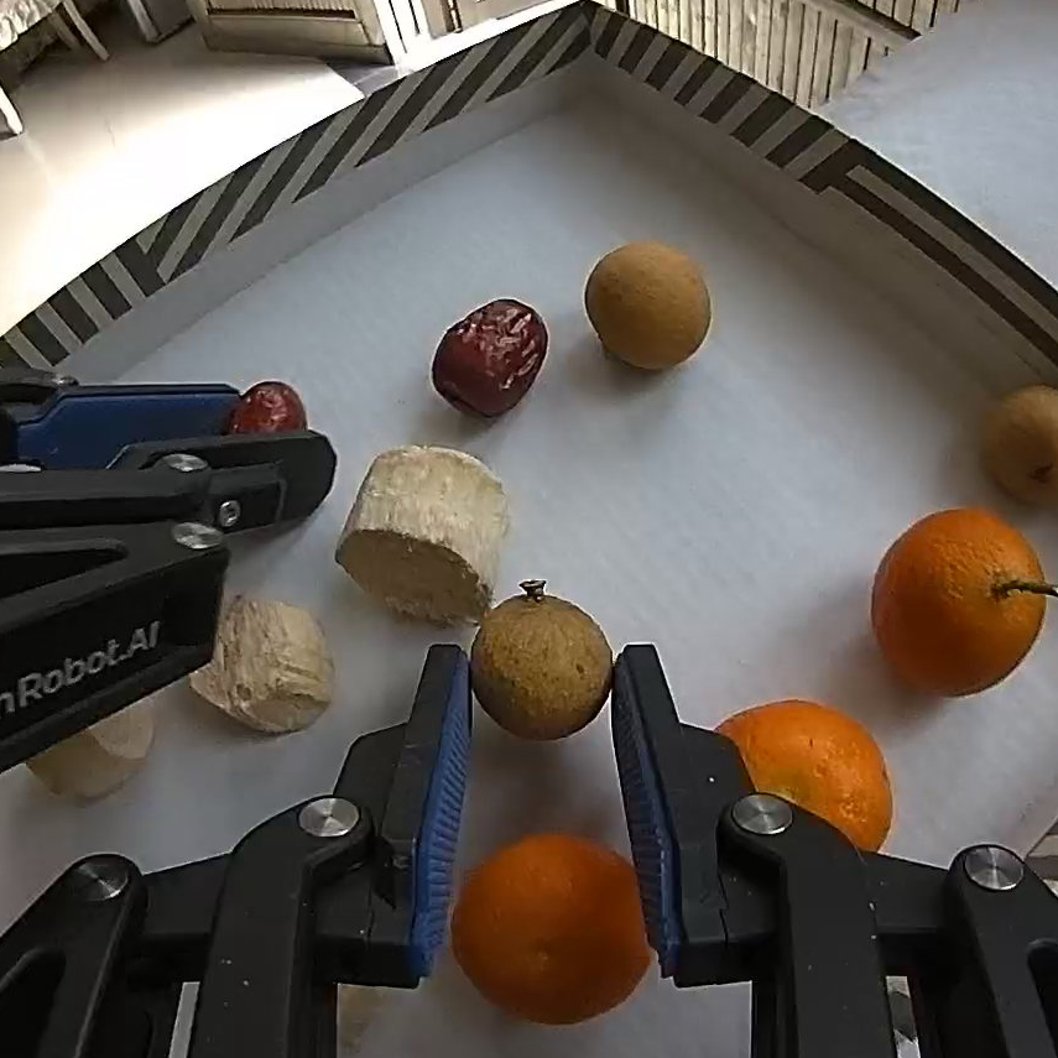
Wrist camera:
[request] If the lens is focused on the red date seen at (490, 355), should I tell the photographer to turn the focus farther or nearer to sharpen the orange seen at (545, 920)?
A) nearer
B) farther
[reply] A
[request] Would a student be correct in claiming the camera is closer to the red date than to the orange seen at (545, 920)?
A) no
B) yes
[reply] A
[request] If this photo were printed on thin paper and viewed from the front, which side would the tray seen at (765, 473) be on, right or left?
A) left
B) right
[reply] B
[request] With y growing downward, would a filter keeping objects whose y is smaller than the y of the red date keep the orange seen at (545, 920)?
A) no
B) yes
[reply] A
